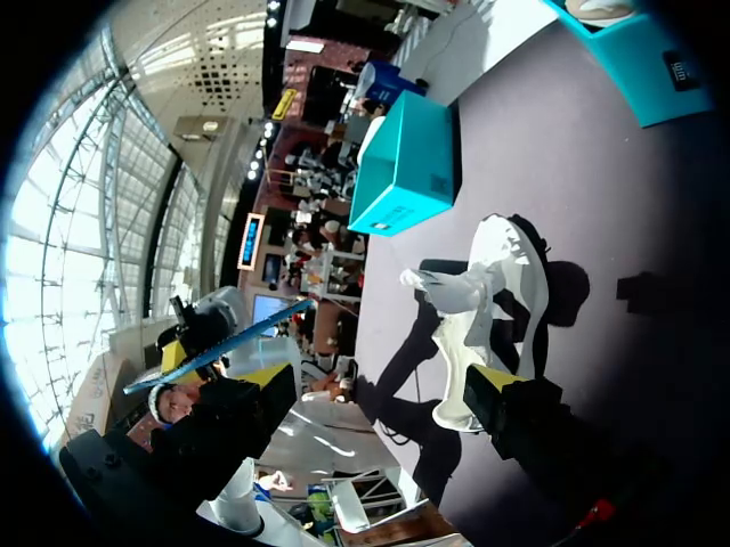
Find the depth of the spot at pixel (196,220).
[1] 8ft [2] 16ft [3] 2ft [4] 4ft
Answer: [2]
How far away from the viewer does the spot at pixel (295,120) sit?
[1] 16ft [2] 57ft [3] 30ft
Answer: [1]
Length of the straight line joining the spot at pixel (196,220) and the white shoe seen at (479,308)?
[1] 34ft [2] 52ft [3] 15ft [4] 23ft
Answer: [4]
Which is at less depth: the white shoe seen at (479,308) or the spot at pixel (362,135)?
[1] the white shoe seen at (479,308) [2] the spot at pixel (362,135)
Answer: [1]
